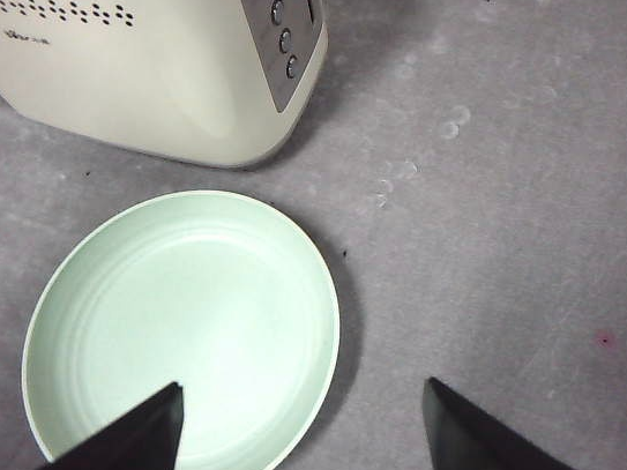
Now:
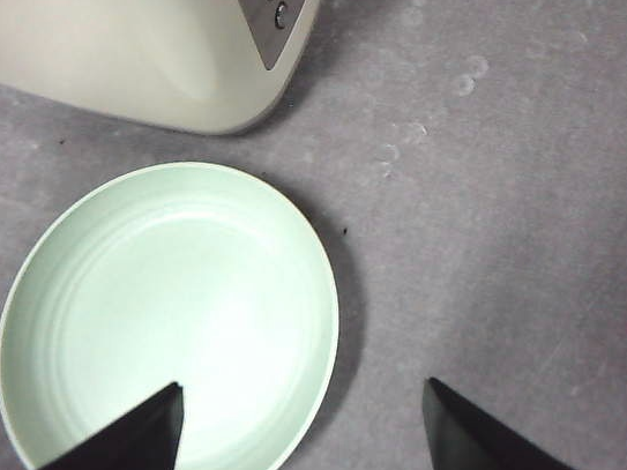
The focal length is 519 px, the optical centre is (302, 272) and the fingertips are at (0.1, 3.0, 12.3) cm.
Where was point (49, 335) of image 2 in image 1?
[71, 344]
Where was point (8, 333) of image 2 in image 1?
[34, 342]
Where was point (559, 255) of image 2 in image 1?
[535, 276]
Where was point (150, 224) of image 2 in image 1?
[169, 245]
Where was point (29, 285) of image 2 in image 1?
[55, 299]
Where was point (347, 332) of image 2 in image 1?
[346, 342]
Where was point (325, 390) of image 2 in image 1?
[325, 394]
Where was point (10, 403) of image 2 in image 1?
[35, 406]
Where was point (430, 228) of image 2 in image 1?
[420, 251]
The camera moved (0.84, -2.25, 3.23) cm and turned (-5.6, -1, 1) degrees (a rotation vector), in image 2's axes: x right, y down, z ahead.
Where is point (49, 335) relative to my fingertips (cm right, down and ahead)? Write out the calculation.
Same point in image 1: (71, 344)
Lens distortion: small
Corrected for the turn = (71, 344) rotated by (5.6, 1, -1) degrees = (85, 296)
Shift in y = 296 − 335 = -39 px
Pixels from centre = 296 − 272 = 24 px
Depth = (focal length × move down − pixels from centre × move ahead) ÷ shift = (519 × (-2.25) − 24 × 3.23) ÷ (-39) = (-1167.75 − 77.52) ÷ (-39) = -1245.27 ÷ (-39) = 31.9 cm
Right of the camera = (x − centre x) × depth ÷ focal length = (49 − 302) × 31.9 ÷ 519 = -15.6 cm
Down from the camera = (y − centre y) × depth ÷ focal length = (335 − 272) × 31.9 ÷ 519 = 3.9 cm
From the fingertips = (right, down, depth) − fingertips = (-15.6, 3.9, 31.9) − (0.1, 3.0, 12.3) = (-15.7, 0.9, 19.6) cm
Would the fingertips close on that exact spot? no
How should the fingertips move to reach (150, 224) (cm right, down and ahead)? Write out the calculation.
Same point in image 1: (169, 245)
Lens distortion: small
Corrected for the turn = (169, 245) rotated by (5.6, 1, -1) degrees = (176, 196)
Shift in y = 196 − 224 = -28 px
Pixels from centre = 196 − 272 = -76 px
Depth = (focal length × move down − pixels from centre × move ahead) ÷ shift = (519 × (-2.25) − (-76) × 3.23) ÷ (-28) = (-1167.75 − (-245.48)) ÷ (-28) = -922.27 ÷ (-28) = 32.9 cm
Right of the camera = (x − centre x) × depth ÷ focal length = (150 − 302) × 32.9 ÷ 519 = -9.6 cm
Down from the camera = (y − centre y) × depth ÷ focal length = (224 − 272) × 32.9 ÷ 519 = -3.0 cm
From the fingertips = (right, down, depth) − fingertips = (-9.6, -3.0, 32.9) − (0.1, 3.0, 12.3) = (-9.7, -6.0, 20.6) cm
Would the fingertips close on that exact spot? no
